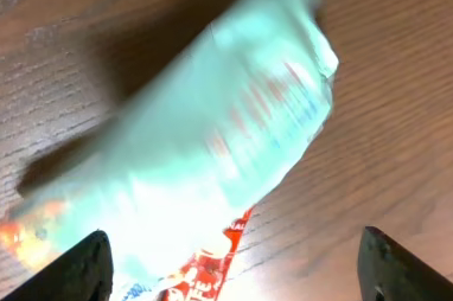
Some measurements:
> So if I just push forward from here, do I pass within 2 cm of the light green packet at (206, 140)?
yes
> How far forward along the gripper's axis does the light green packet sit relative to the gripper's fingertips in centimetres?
7 cm
